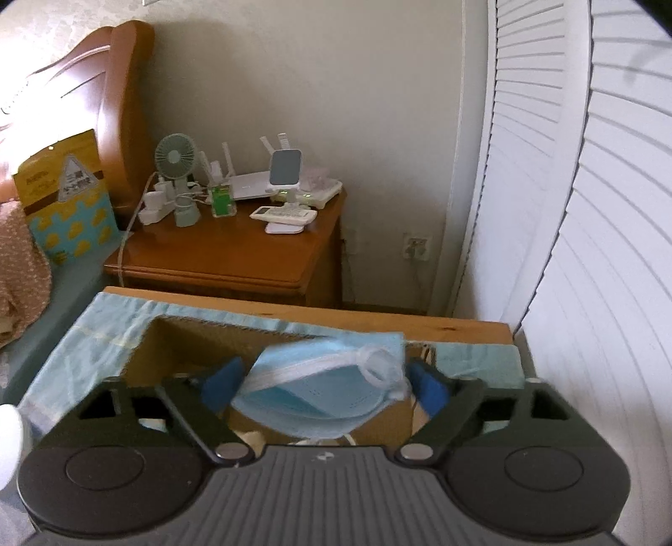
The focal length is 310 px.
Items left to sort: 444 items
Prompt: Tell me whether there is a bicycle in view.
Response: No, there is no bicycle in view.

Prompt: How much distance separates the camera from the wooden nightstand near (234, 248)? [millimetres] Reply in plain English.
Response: From where the picture was taken, the wooden nightstand near (234, 248) is about 565 millimeters away.

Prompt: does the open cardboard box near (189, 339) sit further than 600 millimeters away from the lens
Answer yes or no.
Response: no

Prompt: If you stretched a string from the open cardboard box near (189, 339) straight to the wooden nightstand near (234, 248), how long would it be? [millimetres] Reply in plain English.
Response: Taking depth into account, the open cardboard box near (189, 339) and the wooden nightstand near (234, 248) are 340 millimeters apart.

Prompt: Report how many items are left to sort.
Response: There are 444 items left to sort.

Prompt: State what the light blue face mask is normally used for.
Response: Covering the nose and mouth

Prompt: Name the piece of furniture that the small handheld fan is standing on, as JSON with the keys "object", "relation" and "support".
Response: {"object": "small handheld fan", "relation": "on", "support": "wooden nightstand"}

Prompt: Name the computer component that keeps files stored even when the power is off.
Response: A storage drive, such as an SSD

